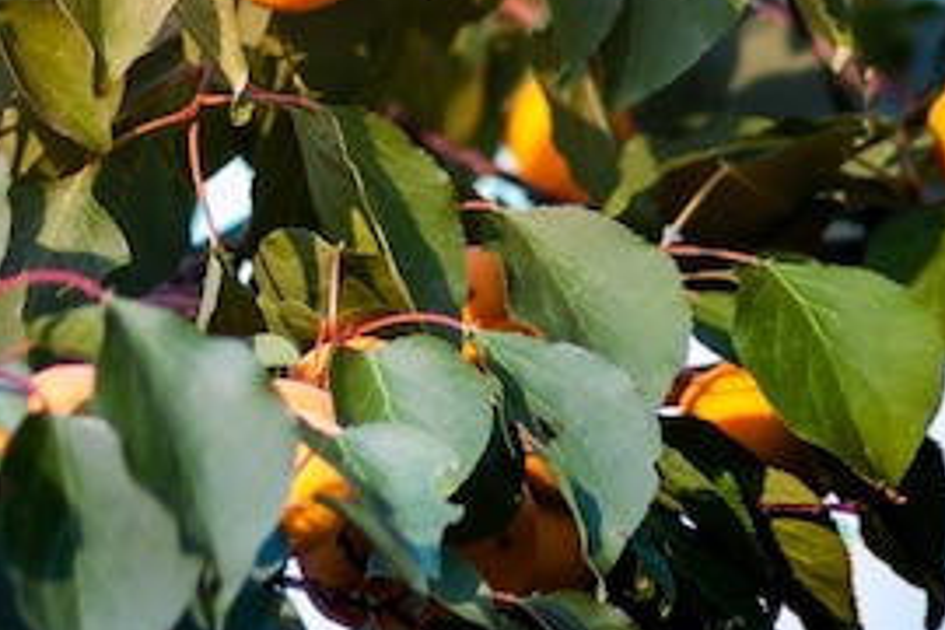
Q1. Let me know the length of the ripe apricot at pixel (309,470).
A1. Roughly 3.9 centimeters at its longest.

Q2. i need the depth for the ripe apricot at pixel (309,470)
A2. That's 103.7 centimeters.

